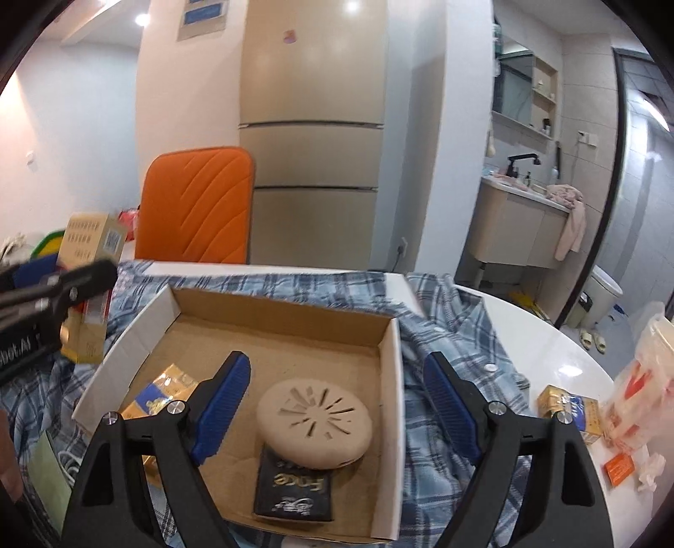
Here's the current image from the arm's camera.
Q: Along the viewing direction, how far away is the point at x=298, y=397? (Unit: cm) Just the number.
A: 16.7
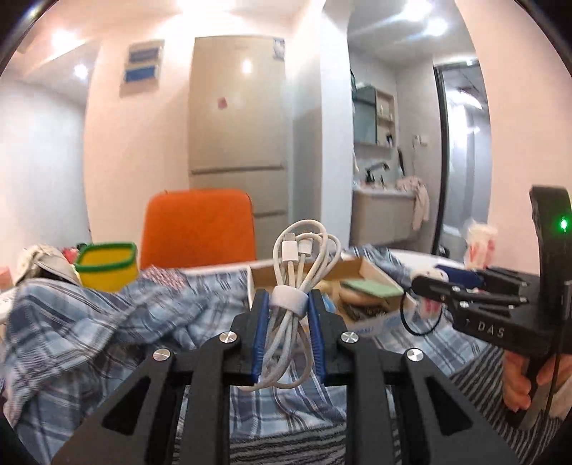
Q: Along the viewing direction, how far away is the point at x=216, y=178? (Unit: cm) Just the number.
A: 102.1
